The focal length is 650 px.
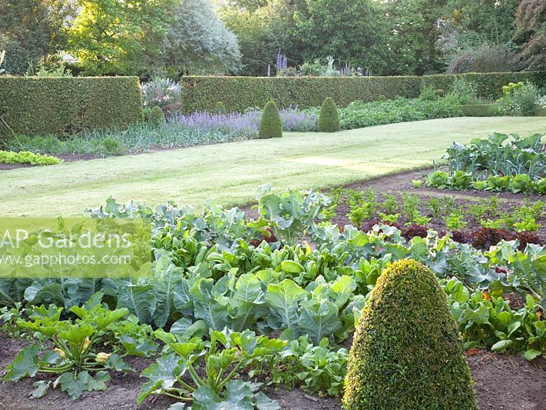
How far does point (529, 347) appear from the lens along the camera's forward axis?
289cm

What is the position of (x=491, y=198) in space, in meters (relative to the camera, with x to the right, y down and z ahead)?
(2.05, -0.07, 6.12)

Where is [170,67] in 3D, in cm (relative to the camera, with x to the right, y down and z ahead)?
(-465, -626, 2970)

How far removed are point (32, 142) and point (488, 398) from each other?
1177 centimetres

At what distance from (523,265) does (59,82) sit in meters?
12.6

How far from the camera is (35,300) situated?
3.27m

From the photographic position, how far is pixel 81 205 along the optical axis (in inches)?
272

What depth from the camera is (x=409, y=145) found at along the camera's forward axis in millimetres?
12922

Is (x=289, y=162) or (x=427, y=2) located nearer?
(x=289, y=162)

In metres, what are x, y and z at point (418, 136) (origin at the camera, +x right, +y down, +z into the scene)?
(3.30, -1.55, 14.72)

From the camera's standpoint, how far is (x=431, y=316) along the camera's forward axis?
81.1 inches

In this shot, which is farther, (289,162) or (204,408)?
(289,162)

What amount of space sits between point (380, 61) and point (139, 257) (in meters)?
32.9

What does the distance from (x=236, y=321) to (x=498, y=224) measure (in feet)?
9.26

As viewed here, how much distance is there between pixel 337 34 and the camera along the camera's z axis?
34303mm

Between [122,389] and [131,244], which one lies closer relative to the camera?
[122,389]

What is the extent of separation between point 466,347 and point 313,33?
108ft

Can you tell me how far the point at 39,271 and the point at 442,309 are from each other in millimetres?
2106

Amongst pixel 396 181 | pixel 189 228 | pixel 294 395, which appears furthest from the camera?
pixel 396 181

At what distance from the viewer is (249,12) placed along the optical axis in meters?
36.3

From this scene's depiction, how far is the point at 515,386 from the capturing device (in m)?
2.62

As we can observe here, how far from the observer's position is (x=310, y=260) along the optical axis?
11.8 feet

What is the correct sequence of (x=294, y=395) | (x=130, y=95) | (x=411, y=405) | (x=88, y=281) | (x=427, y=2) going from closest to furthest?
(x=411, y=405) < (x=294, y=395) < (x=88, y=281) < (x=130, y=95) < (x=427, y=2)
